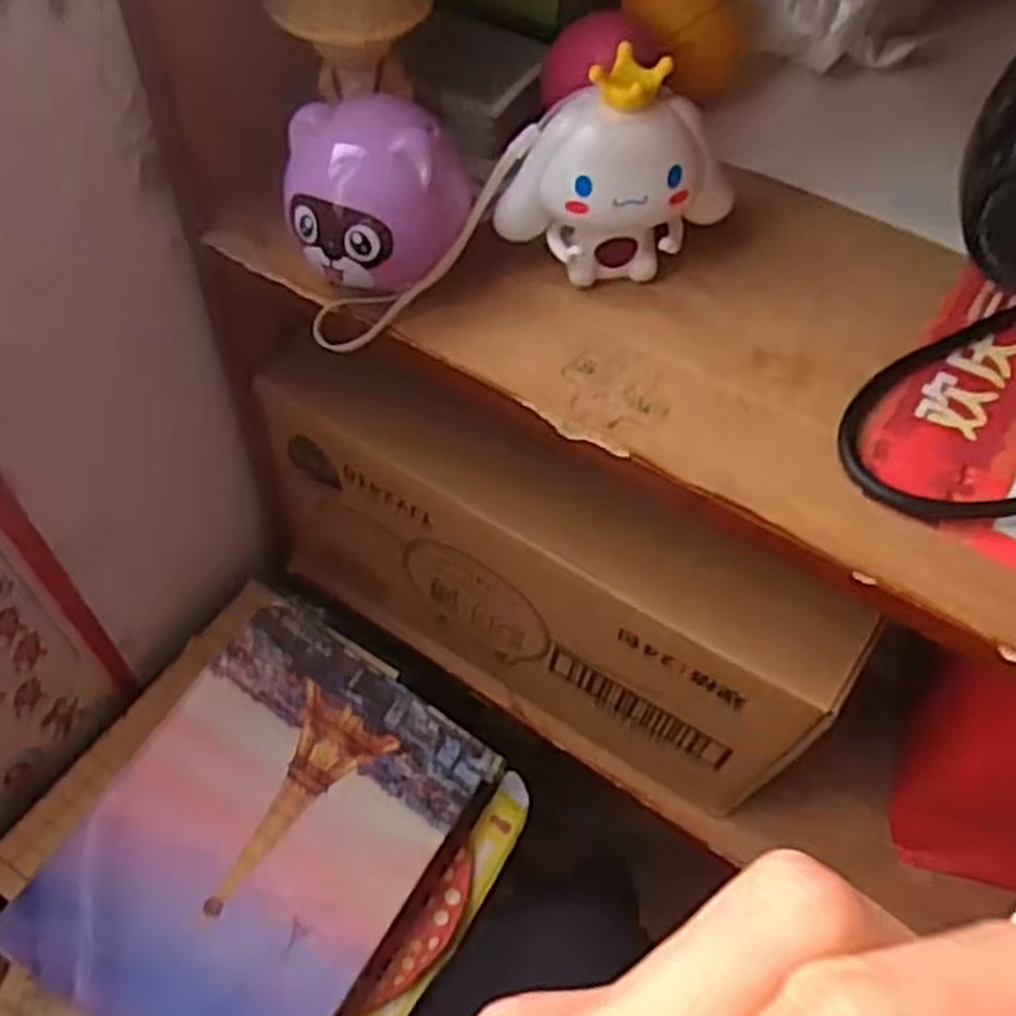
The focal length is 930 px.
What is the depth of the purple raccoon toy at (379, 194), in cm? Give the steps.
Endpoints: (381, 93), (381, 296)
Real size ~ 8.0 cm
Size in the image = 296 - 93 = 203 px
Distance from the camera = focal length * real size / size in the image = 930 * 8.0 / 203 = 36.7 cm
